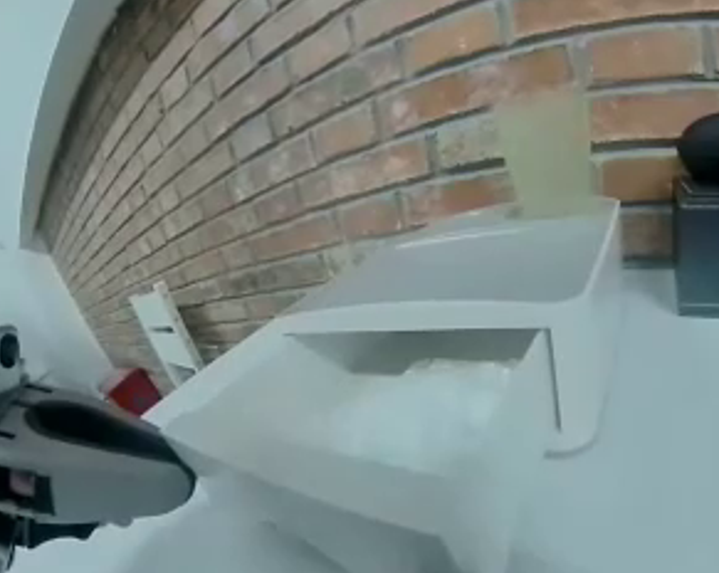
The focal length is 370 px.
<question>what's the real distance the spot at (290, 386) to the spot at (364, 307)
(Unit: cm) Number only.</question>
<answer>6.9</answer>
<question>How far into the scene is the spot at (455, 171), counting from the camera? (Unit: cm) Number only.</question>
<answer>44.4</answer>
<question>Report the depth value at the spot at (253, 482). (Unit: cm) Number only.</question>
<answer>13.3</answer>
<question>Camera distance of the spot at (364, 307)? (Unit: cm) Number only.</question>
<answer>19.8</answer>
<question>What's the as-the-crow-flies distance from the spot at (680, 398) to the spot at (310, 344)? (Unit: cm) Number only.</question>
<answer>22.9</answer>
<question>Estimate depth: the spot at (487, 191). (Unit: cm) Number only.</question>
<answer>42.6</answer>
